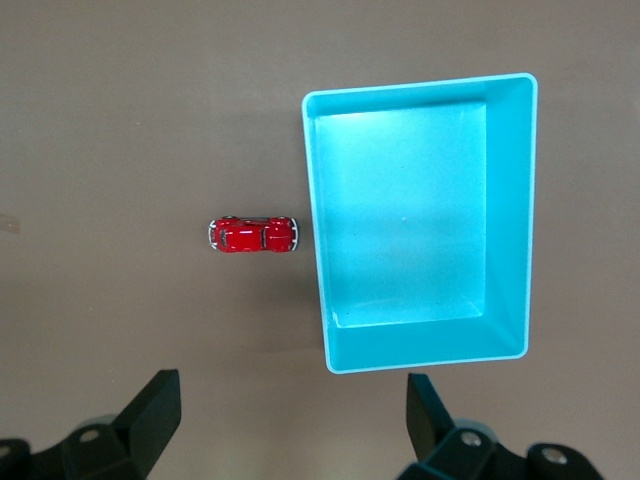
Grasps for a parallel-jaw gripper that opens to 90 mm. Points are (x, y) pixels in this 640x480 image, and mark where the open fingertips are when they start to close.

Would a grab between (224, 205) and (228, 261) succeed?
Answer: Yes

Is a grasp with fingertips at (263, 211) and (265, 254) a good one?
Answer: Yes

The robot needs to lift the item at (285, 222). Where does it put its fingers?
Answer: [[253, 211], [255, 253]]

